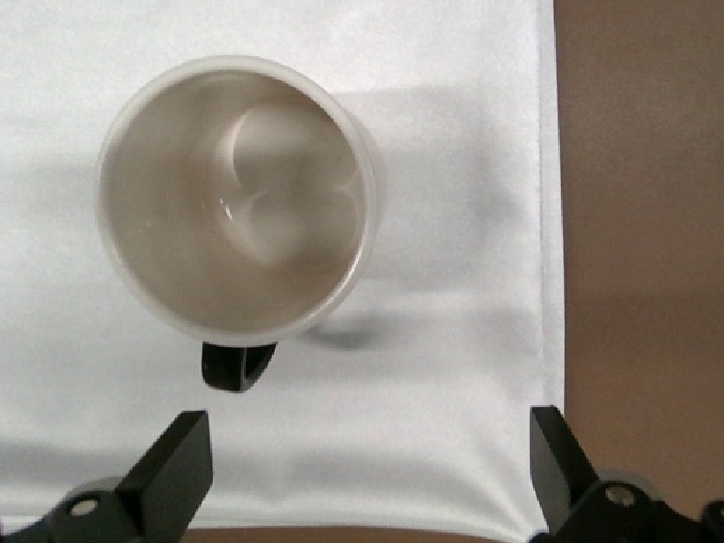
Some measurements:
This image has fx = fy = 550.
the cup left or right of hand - left
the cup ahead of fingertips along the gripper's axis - 104 mm
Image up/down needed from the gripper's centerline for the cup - up
